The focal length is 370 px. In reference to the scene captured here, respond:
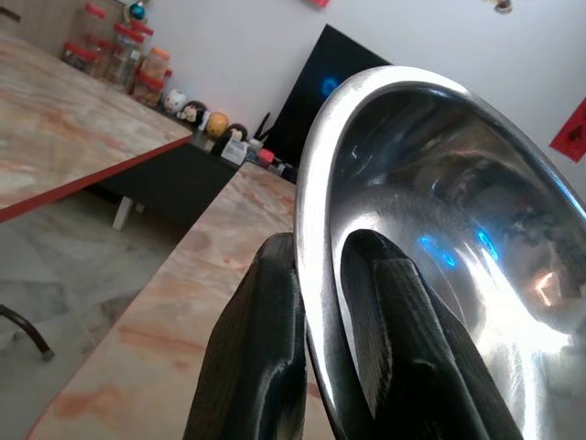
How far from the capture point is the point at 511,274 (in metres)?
0.180

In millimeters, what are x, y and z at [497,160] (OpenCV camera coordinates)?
(93, -28, 171)

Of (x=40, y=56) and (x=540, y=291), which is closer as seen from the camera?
(x=540, y=291)

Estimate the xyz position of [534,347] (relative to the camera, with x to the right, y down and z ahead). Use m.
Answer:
(0.107, 0.057, 0.167)

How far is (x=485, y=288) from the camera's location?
0.579 ft

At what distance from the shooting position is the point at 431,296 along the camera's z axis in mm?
68

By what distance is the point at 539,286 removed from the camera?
6.93 inches

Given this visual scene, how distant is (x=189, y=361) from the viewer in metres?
0.310

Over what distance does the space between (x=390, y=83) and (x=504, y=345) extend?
127 millimetres

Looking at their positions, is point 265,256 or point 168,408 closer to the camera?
point 265,256

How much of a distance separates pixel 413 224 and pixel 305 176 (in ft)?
0.314

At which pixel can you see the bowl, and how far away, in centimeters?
(439, 211), 17.6 centimeters

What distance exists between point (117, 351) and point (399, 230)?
0.241 m

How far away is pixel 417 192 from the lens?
17.0cm

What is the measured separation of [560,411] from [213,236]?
447 millimetres

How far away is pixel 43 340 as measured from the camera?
3.440 ft

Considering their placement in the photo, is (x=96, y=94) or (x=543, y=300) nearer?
(x=543, y=300)

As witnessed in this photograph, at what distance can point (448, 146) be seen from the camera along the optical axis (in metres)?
0.163
